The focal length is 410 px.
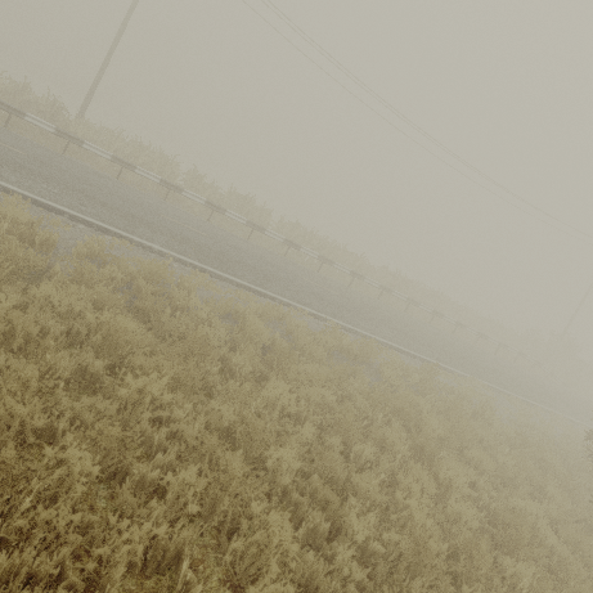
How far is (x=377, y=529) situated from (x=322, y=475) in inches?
40.2

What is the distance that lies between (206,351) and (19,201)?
6.25 m

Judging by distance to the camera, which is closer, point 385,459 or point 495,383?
point 385,459

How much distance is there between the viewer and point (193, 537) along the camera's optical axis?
13.2ft

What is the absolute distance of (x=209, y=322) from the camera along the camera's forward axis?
27.8ft

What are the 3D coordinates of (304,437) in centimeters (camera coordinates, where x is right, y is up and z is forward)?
(14, -204, 621)

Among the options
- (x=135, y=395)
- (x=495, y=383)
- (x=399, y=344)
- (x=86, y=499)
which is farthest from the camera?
(x=495, y=383)

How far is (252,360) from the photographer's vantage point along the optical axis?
25.6 feet

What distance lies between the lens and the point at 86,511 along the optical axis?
386 cm

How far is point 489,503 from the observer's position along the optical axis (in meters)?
7.44

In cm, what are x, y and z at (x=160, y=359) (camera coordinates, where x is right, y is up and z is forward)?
(-189, -86, 610)

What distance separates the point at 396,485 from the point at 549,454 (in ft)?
21.7

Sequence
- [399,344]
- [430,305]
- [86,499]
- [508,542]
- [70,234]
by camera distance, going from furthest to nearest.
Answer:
[430,305] → [399,344] → [70,234] → [508,542] → [86,499]

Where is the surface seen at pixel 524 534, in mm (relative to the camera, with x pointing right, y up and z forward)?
(3412, -3525, 6164)

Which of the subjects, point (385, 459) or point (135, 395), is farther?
point (385, 459)

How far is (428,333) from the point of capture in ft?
64.3

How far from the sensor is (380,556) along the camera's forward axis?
509cm

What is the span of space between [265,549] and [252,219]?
64.4ft

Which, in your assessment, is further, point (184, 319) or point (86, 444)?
point (184, 319)

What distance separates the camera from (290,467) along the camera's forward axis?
5470 millimetres

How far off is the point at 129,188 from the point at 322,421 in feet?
42.6

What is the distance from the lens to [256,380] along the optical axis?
8.04m
